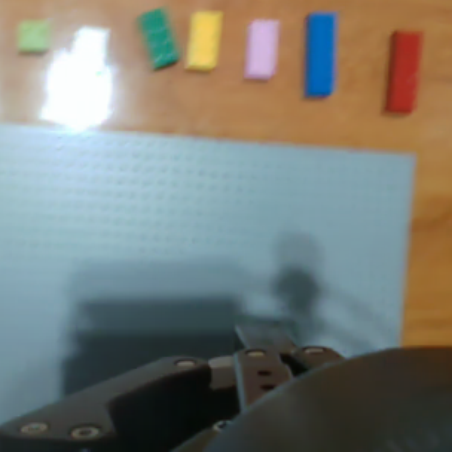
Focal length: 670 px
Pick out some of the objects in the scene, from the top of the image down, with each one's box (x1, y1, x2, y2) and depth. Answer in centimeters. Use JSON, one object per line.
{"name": "dark green lego brick", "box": [138, 9, 180, 70], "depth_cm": 39.5}
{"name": "yellow lego brick", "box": [186, 12, 223, 71], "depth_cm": 39.7}
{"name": "blue lego brick", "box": [305, 12, 338, 97], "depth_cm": 40.4}
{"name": "purple lego brick", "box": [245, 19, 280, 80], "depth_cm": 40.1}
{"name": "light green lego brick", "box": [18, 19, 51, 54], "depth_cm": 38.9}
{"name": "red lego brick", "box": [387, 31, 422, 113], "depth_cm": 40.9}

